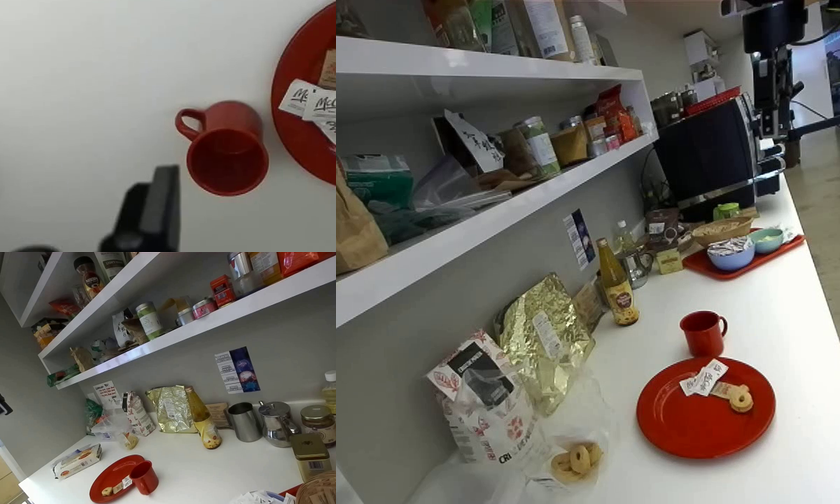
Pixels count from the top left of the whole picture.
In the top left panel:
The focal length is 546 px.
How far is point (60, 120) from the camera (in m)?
0.689
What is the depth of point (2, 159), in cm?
72.3
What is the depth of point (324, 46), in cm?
60.8
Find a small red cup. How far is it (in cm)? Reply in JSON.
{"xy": [226, 159], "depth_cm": 68.2}
